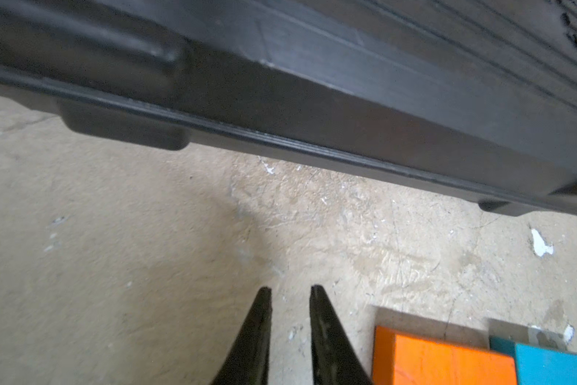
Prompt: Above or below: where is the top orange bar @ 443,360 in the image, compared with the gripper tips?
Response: below

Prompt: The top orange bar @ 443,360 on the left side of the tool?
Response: no

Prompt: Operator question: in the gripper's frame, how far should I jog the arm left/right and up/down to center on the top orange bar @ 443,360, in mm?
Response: 75mm right; 52mm down

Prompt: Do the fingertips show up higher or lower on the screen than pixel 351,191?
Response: lower

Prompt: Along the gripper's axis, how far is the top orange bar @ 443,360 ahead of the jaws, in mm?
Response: 6mm

